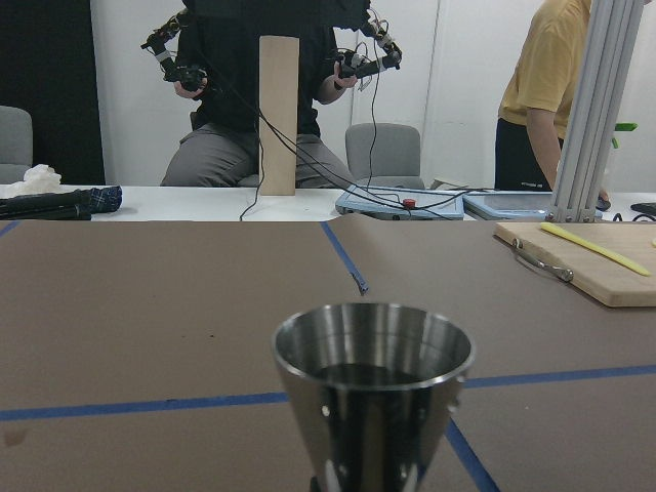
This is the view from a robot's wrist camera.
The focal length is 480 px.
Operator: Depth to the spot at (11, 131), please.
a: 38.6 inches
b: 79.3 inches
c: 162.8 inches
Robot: b
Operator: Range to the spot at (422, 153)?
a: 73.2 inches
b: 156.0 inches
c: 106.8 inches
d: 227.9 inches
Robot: c
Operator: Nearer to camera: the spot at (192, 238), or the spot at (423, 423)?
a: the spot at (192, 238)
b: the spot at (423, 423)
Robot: b
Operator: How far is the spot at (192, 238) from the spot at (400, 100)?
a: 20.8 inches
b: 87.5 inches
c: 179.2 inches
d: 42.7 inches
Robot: b
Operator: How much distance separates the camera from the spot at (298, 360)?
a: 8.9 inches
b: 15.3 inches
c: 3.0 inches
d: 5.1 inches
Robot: d
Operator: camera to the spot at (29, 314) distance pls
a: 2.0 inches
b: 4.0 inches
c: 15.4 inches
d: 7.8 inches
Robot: c
